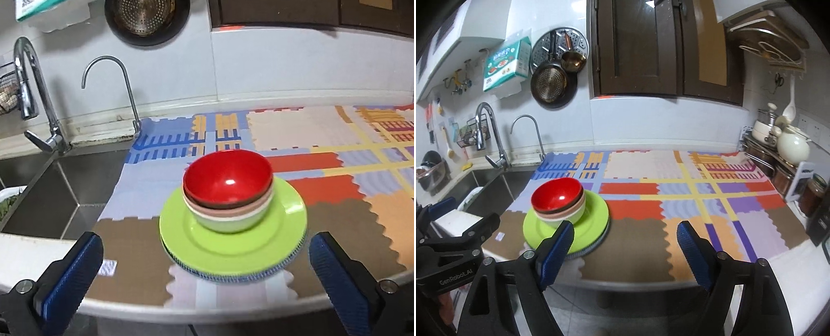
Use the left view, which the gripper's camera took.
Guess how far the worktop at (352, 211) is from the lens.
Roughly 13.6in
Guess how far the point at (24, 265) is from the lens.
Roughly 12.3in
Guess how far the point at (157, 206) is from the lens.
Roughly 16.3in
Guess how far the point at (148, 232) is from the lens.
Roughly 14.4in
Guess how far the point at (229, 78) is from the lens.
Roughly 25.3in
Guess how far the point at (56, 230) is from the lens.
Roughly 23.9in
